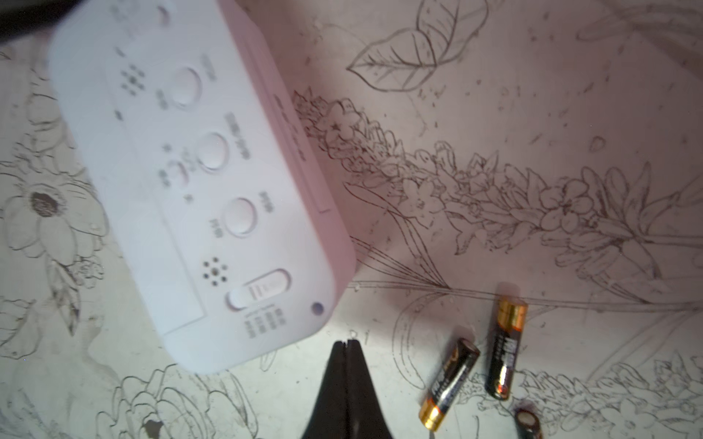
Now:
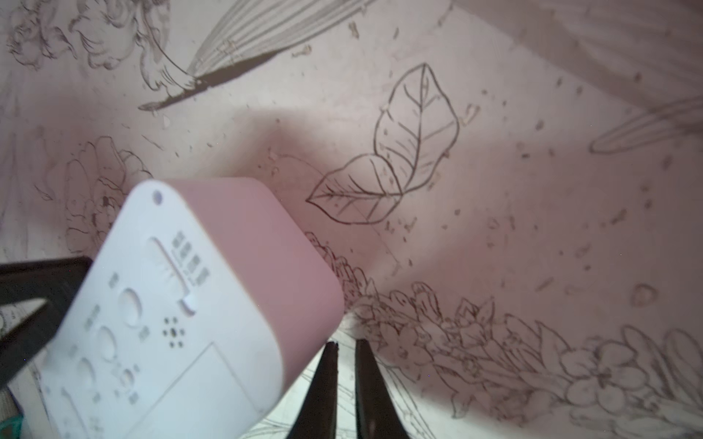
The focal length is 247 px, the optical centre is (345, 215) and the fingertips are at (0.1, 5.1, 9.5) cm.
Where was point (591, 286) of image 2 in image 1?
[566, 139]
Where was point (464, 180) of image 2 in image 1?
[487, 56]
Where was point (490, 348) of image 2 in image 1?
[491, 192]
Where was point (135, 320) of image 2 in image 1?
[190, 99]
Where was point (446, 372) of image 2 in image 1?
[454, 216]
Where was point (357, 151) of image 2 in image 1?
[401, 25]
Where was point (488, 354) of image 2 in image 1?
[489, 198]
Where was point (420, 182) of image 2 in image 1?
[452, 56]
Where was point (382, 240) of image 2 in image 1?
[414, 105]
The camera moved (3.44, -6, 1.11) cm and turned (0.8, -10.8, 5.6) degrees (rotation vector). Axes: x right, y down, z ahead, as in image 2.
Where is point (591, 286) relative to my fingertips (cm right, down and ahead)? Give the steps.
In image 1: (566, 139)
Lens distortion: small
With the camera's turn undone = (566, 139) rotated by (-0.8, 10.8, -5.6) degrees = (655, 98)
Shift in y = 98 - 286 = -188 px
Pixels from centre = 98 - 215 = -117 px
Depth = (focal length * move down - pixels from centre * move ahead) / shift = (247 * (-6) - (-117) * 1.11) / (-188) = (-1482 - (-129.87)) / (-188) = -1352.13 / (-188) = 7.2 cm
Right of the camera: about 7.2 cm
Down from the camera: about 1.9 cm
Offset = (right, down, depth) - fingertips = (7.2, 1.9, 7.2) - (0.1, 5.1, 9.5) = (7.1, -3.2, -2.3) cm
Between the fingers? no
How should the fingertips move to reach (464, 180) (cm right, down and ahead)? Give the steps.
In image 1: (487, 56)
Lens distortion: small
With the camera's turn undone = (487, 56) rotated by (-0.8, 10.8, -5.6) degrees = (536, 23)
Shift in y = 23 - 180 = -157 px
Pixels from centre = 23 - 215 = -192 px
Depth = (focal length * move down - pixels from centre * move ahead) / shift = (247 * (-6) - (-192) * 1.11) / (-157) = (-1482 - (-213.12)) / (-157) = -1268.88 / (-157) = 8.1 cm
Right of the camera = (x - centre x) * depth / focal length = (464 - 345) * 8.1 / 247 = 3.9 cm
Down from the camera = (y - centre y) * depth / focal length = (180 - 215) * 8.1 / 247 = -1.1 cm
Offset = (right, down, depth) - fingertips = (3.9, -1.1, 8.1) - (0.1, 5.1, 9.5) = (3.8, -6.2, -1.4) cm
Between the fingers? no
